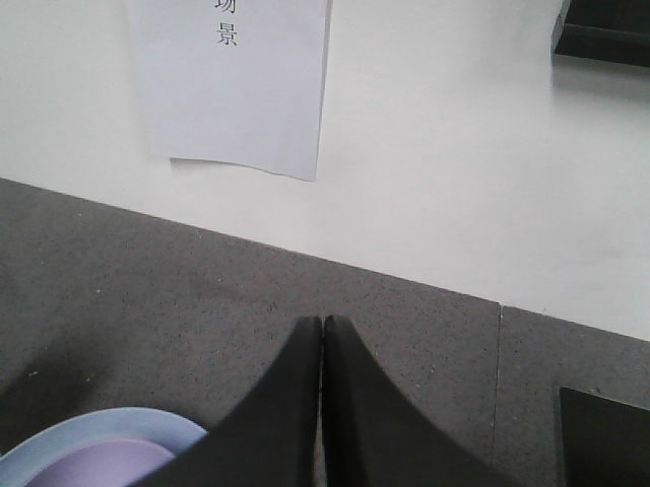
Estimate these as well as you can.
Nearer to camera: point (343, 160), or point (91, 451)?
Point (91, 451).
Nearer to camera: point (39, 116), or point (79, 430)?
Point (79, 430).
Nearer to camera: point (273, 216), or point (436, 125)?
Point (436, 125).
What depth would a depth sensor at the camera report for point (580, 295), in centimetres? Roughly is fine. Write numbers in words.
Fifty-six centimetres.
